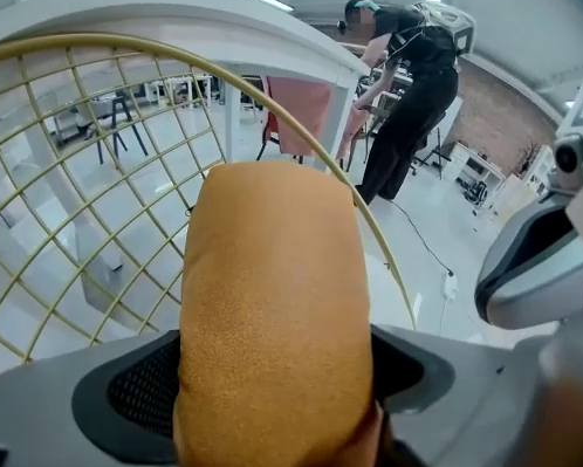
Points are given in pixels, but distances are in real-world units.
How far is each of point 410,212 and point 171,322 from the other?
6.123 feet

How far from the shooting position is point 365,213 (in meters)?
0.277

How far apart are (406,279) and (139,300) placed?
137.4cm

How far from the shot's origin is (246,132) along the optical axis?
2.136m

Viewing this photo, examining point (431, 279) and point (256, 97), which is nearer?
point (256, 97)

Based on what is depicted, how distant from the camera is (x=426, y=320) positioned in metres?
0.769

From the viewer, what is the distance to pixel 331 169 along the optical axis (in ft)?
0.859

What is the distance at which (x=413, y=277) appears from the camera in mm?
953

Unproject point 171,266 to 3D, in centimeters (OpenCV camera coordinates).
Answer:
(-56.3, 15.1, 71.3)

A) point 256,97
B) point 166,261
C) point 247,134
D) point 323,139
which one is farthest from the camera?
point 247,134

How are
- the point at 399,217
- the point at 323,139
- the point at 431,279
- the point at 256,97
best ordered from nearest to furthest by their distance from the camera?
the point at 256,97 < the point at 323,139 < the point at 431,279 < the point at 399,217

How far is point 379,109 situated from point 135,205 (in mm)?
2153

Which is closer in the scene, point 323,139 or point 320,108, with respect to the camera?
point 323,139

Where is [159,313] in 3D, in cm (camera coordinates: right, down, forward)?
(-51.6, 31.3, 54.7)

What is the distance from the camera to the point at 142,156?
4.477 ft

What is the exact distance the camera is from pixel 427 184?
83.82 inches

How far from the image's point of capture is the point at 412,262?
3.404 feet

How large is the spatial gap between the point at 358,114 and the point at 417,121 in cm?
45.2

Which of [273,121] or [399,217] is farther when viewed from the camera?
[399,217]

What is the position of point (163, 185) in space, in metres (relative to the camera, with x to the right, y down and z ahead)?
(-0.971, -0.383, 1.135)

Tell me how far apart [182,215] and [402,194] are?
1.969m

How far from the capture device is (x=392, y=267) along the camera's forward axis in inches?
10.42

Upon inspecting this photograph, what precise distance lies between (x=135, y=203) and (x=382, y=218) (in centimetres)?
180.3
